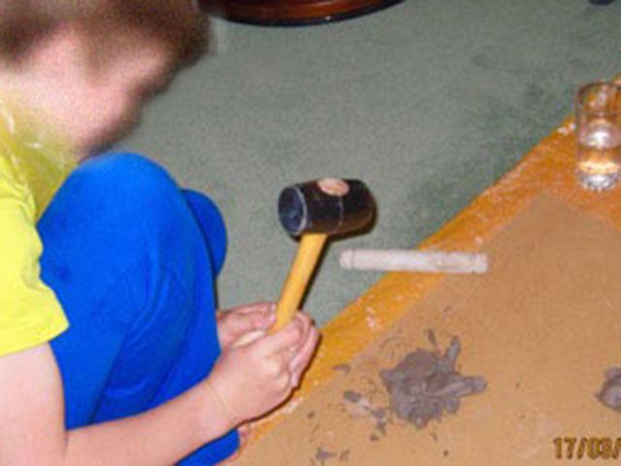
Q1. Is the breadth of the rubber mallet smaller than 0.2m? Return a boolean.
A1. True

